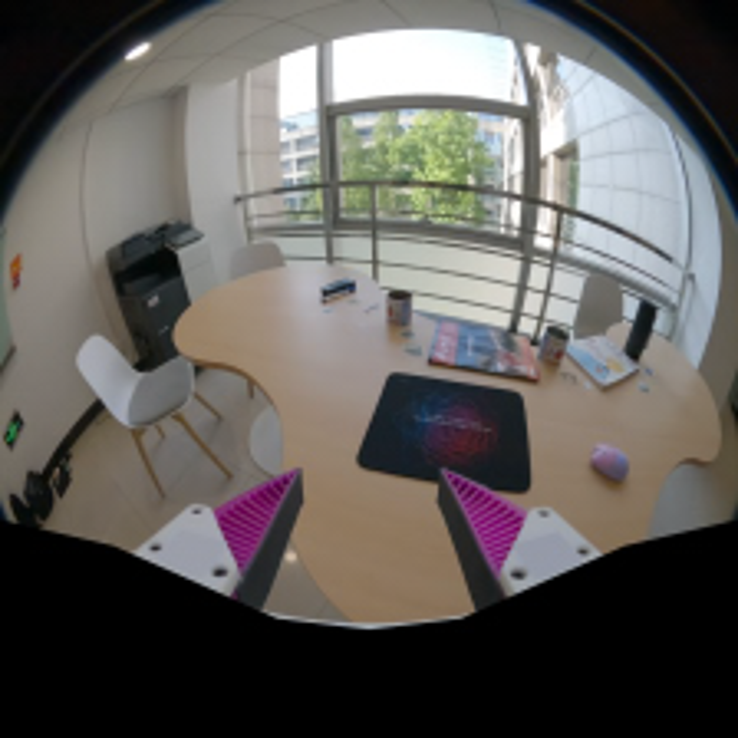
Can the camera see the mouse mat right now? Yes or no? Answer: yes
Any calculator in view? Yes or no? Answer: no
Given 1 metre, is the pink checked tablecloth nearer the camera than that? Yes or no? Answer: I can't answer that: there isn't a pink checked tablecloth in the photo.
